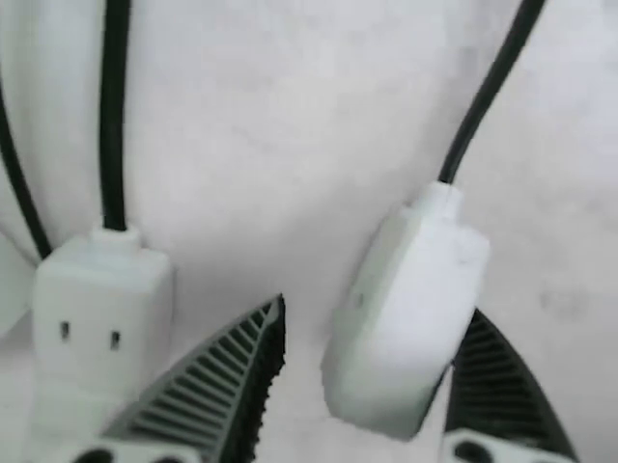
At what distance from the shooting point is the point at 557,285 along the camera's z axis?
123mm

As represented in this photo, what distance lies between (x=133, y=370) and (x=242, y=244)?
0.041 metres

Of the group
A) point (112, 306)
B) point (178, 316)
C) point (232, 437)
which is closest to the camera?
point (232, 437)

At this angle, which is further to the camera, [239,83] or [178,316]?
[178,316]

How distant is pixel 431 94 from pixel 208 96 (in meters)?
0.052

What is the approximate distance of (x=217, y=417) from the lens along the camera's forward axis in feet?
0.277

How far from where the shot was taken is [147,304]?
10.5 centimetres

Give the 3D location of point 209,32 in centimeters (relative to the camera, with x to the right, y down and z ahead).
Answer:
(-2.2, -4.4, 9.5)

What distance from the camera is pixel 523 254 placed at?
0.119 metres

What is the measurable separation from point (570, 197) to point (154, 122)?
4.14 inches

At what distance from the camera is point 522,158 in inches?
4.22

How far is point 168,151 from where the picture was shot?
10.7 cm

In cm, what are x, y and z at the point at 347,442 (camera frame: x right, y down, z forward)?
(1.3, 7.3, 15.2)

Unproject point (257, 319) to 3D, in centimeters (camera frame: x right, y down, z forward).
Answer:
(-1.3, 2.3, 11.5)

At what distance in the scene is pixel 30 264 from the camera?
121 millimetres

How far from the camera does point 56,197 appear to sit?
11.3 centimetres

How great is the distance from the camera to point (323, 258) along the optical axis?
0.120 metres

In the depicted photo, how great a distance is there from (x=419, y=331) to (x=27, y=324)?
0.114m

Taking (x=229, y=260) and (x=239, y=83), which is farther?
(x=229, y=260)

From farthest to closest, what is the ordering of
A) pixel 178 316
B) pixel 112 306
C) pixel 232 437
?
pixel 178 316 → pixel 112 306 → pixel 232 437

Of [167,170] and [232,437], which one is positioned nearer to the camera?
[232,437]

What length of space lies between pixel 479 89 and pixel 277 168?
0.163 ft

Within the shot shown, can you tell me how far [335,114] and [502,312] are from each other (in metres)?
0.076
